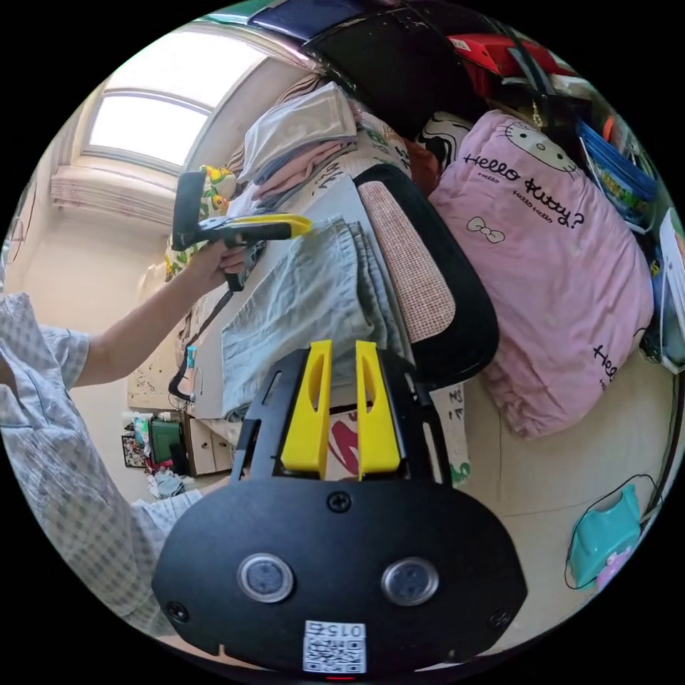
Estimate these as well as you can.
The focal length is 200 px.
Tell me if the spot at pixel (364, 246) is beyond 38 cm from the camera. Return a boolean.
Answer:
false
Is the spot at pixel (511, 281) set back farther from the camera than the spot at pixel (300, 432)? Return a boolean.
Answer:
true
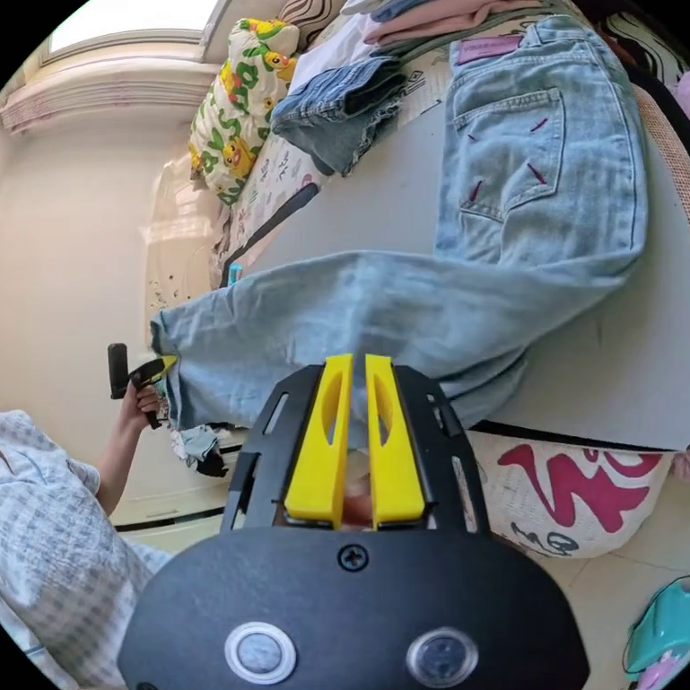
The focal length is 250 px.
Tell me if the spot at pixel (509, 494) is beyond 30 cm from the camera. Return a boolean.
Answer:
false
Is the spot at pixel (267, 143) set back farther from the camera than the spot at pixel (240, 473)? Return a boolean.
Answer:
true
